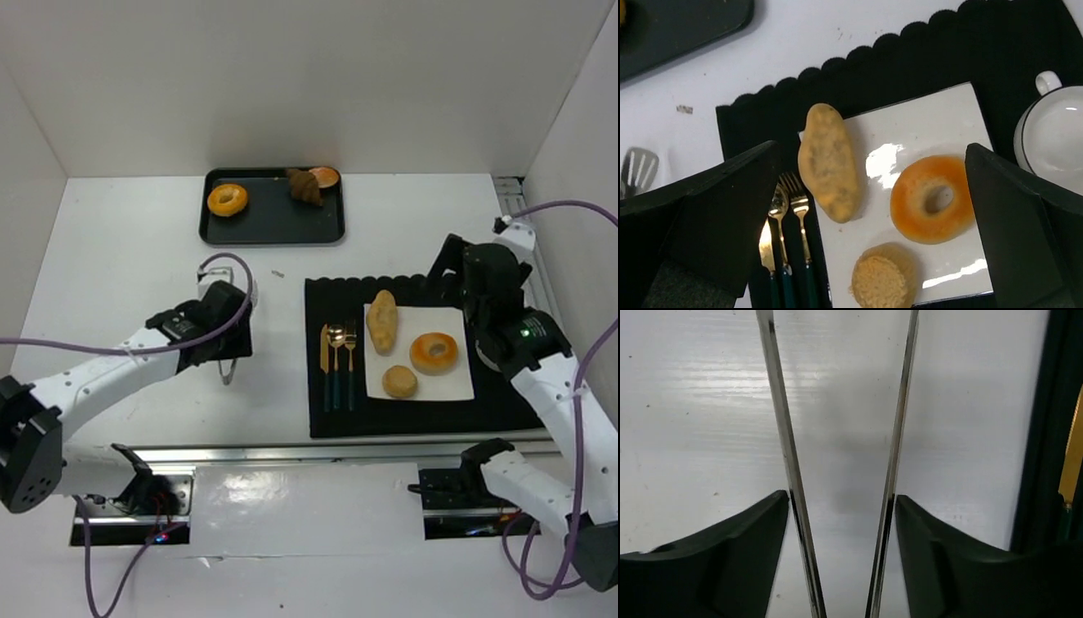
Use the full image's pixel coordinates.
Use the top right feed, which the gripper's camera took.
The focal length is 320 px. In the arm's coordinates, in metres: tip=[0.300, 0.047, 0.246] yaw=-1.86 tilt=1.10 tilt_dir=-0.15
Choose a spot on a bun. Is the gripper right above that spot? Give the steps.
Bun: at (882, 278)
Spot straight below the gripper: (930, 164)
Gap right in the image ~ -0.047 m
Gap up in the image ~ -0.108 m
Image right, in the arm's axes = (cos(yaw), sin(yaw)) = (cos(-1.86), sin(-1.86)) = (-0.285, -0.958)
Image up, in the arm's axes = (-sin(yaw), cos(yaw)) = (0.958, -0.285)
Move = gap right * image right + gap up * image up = -0.047 * (-0.285, -0.958) + (-0.108) * (0.958, -0.285) = (-0.090, 0.076) m
New position = tip + move = (0.300, 0.047) + (-0.090, 0.076) = (0.210, 0.123) m
Length of the move = sqrt((-0.090)**2 + 0.076**2) = 0.118 m
Lined up (within 0.02 m)? 0.118 >= 0.02, so no
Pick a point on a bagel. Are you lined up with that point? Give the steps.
Bagel: at (932, 198)
Spot straight below the gripper: (930, 164)
Gap right in the image ~ 0.001 m
Gap up in the image ~ -0.033 m
Image right, in the arm's axes = (cos(yaw), sin(yaw)) = (cos(-1.86), sin(-1.86)) = (-0.285, -0.958)
Image up, in the arm's axes = (-sin(yaw), cos(yaw)) = (0.958, -0.285)
Move = gap right * image right + gap up * image up = 0.001 * (-0.285, -0.958) + (-0.033) * (0.958, -0.285) = (-0.032, 0.008) m
New position = tip + move = (0.300, 0.047) + (-0.032, 0.008) = (0.268, 0.055) m
Length of the move = sqrt((-0.032)**2 + 0.008**2) = 0.033 m
Lined up (within 0.02 m)? 0.033 >= 0.02, so no
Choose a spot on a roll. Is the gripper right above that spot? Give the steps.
Roll: at (828, 162)
Spot straight below the gripper: (930, 164)
Gap right in the image ~ -0.107 m
Gap up in the image ~ 0.004 m
Image right, in the arm's axes = (cos(yaw), sin(yaw)) = (cos(-1.86), sin(-1.86)) = (-0.285, -0.958)
Image up, in the arm's axes = (-sin(yaw), cos(yaw)) = (0.958, -0.285)
Move = gap right * image right + gap up * image up = -0.107 * (-0.285, -0.958) + 0.004 * (0.958, -0.285) = (0.034, 0.101) m
New position = tip + move = (0.300, 0.047) + (0.034, 0.101) = (0.334, 0.148) m
Length of the move = sqrt(0.034**2 + 0.101**2) = 0.107 m
Lined up (within 0.02 m)? 0.107 >= 0.02, so no
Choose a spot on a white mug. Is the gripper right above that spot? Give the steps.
White mug: at (1078, 140)
Spot straight below the gripper: (930, 164)
Gap right in the image ~ 0.146 m
Gap up in the image ~ 0.024 m
Image right, in the arm's axes = (cos(yaw), sin(yaw)) = (cos(-1.86), sin(-1.86)) = (-0.285, -0.958)
Image up, in the arm's axes = (-sin(yaw), cos(yaw)) = (0.958, -0.285)
Move = gap right * image right + gap up * image up = 0.146 * (-0.285, -0.958) + 0.024 * (0.958, -0.285) = (-0.019, -0.147) m
New position = tip + move = (0.300, 0.047) + (-0.019, -0.147) = (0.281, -0.100) m
Length of the move = sqrt((-0.019)**2 + (-0.147)**2) = 0.148 m
Lined up (within 0.02 m)? 0.148 >= 0.02, so no
